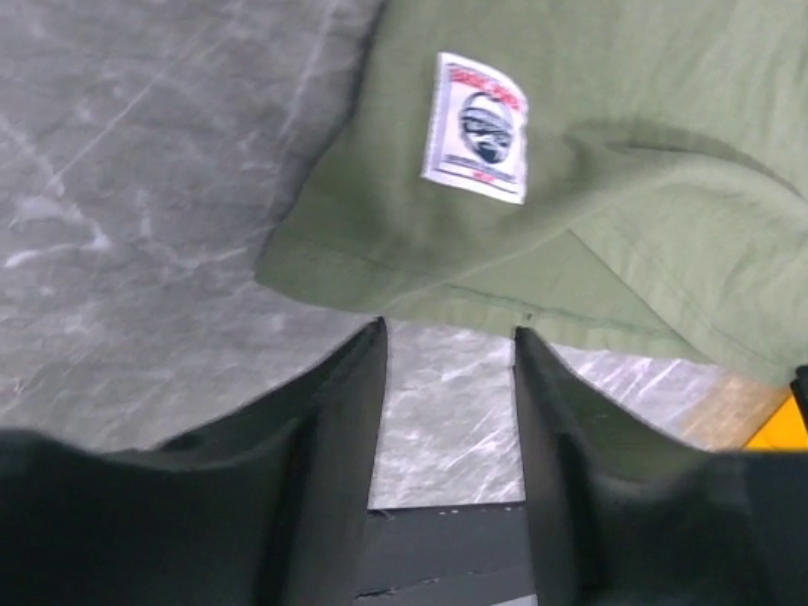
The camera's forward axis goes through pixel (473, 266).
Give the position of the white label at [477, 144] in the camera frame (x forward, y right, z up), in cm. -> 18.4, 0.1, 3.8
